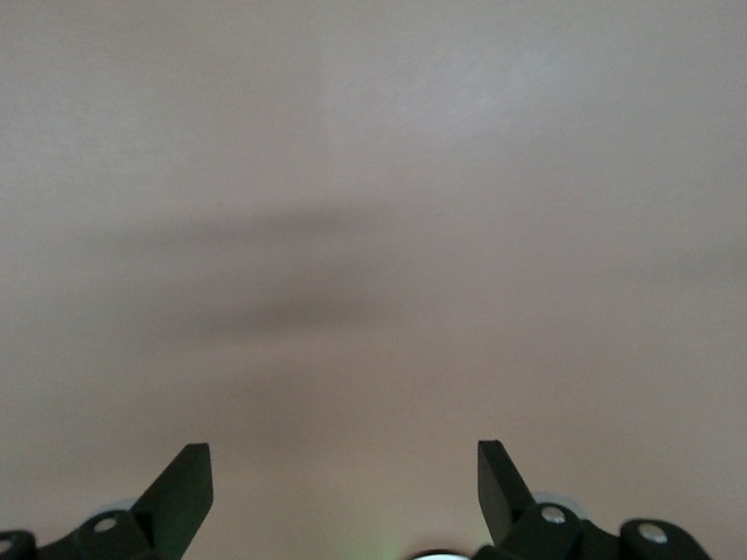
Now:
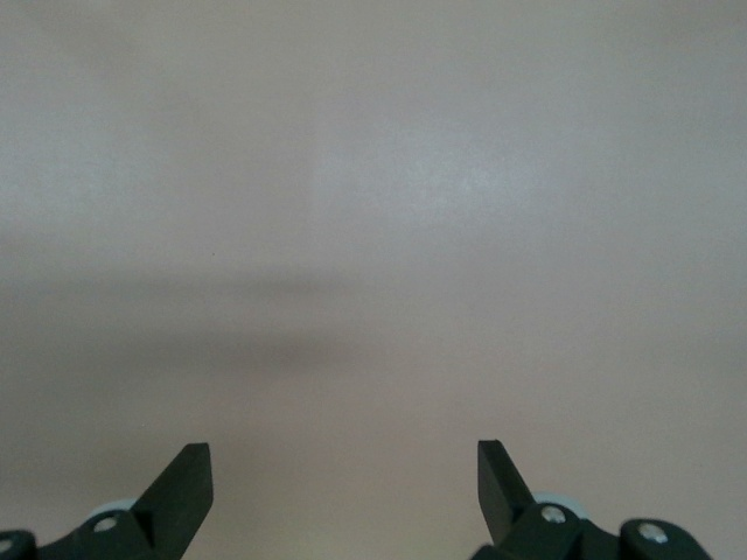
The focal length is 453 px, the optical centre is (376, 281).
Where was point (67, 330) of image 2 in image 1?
[80, 312]
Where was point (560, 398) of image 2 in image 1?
[652, 326]
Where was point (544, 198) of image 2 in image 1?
[624, 79]
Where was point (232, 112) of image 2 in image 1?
[213, 23]
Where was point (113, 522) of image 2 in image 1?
on the gripper
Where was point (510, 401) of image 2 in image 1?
[591, 336]
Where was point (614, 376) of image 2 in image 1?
[719, 293]
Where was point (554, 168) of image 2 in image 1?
[637, 34]
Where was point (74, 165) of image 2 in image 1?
[41, 120]
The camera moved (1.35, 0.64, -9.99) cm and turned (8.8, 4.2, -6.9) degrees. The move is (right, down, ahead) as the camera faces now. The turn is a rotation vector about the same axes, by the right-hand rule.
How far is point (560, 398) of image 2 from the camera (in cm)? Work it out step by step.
Match in image 1: (652, 326)
Lens distortion: small
Corrected for the turn = (652, 326) rotated by (-8.8, -4.2, 6.9) degrees = (605, 426)
Shift in x = 605 - 560 = 45 px
Pixels from centre = 605 - 376 = 229 px
Depth = (focal length * move right - pixels from centre * move ahead) / shift = (453 * 1.35 - 229 * (-9.99)) / 45 = (611.55 - (-2287.71)) / 45 = 2899.26 / 45 = 64.4 cm
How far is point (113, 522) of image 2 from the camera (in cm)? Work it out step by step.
Match in image 1: it moves with the camera, so can't triangulate
Depth ≈ 10.4 cm
